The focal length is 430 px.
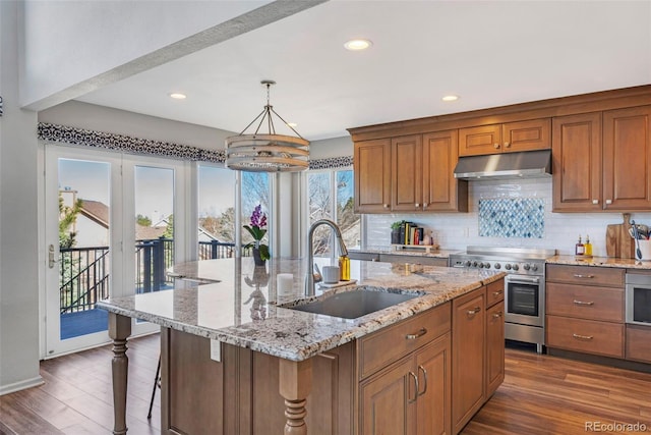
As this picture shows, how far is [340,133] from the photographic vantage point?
237 inches

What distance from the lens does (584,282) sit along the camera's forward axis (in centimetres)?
383

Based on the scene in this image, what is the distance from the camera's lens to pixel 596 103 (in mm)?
3955

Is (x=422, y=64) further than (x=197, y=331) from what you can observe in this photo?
Yes

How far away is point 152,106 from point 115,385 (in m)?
3.16

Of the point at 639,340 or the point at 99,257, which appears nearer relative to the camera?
the point at 639,340

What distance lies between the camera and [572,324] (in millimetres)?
3900

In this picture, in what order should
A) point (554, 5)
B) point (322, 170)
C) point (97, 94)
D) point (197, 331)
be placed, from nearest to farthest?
1. point (197, 331)
2. point (554, 5)
3. point (97, 94)
4. point (322, 170)

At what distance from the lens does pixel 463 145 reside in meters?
4.72

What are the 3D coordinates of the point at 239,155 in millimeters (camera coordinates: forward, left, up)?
(3156, 638, 460)

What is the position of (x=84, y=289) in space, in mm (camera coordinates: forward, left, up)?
(4324, 2445, -734)

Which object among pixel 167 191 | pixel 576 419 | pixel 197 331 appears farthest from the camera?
pixel 167 191

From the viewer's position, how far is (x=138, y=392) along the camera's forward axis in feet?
10.5

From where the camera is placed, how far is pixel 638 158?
381cm

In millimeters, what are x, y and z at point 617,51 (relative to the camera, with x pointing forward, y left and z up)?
(2924, -2009, 1139)

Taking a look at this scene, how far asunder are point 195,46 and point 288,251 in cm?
469

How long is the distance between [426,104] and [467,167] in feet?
2.72

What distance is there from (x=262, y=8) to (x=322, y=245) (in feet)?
15.6

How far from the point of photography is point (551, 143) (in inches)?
166

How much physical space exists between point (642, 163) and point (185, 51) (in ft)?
12.8

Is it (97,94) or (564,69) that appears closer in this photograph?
(564,69)

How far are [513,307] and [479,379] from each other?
1800 mm

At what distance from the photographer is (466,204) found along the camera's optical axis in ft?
16.5
